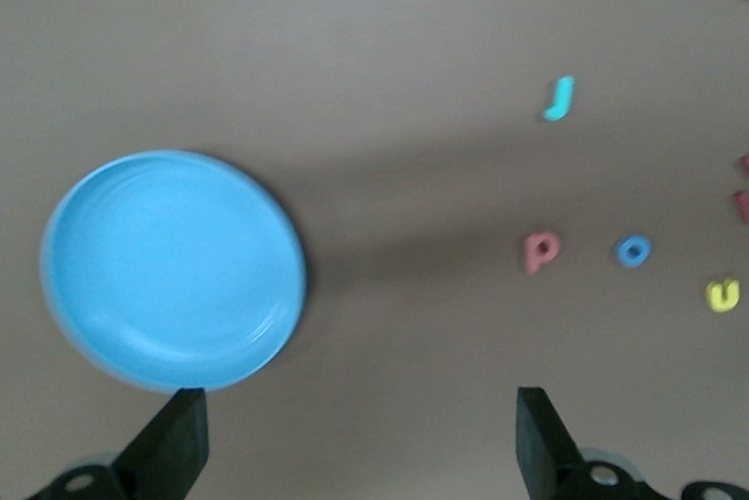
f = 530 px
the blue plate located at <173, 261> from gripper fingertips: 0.306 m.
